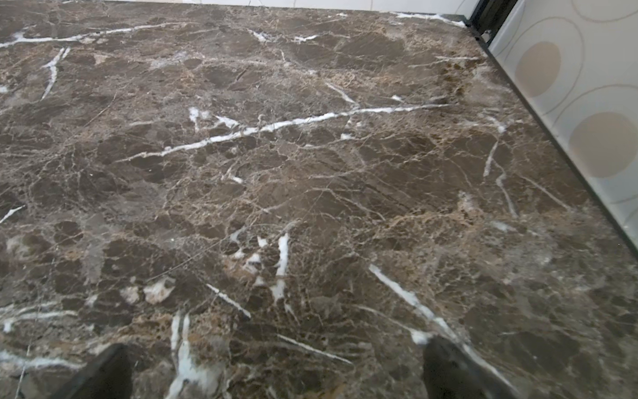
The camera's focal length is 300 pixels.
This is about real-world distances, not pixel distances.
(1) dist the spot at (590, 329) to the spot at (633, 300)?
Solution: 0.040 m
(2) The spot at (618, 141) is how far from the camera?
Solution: 0.310 m
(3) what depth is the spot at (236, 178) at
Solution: 0.207 m
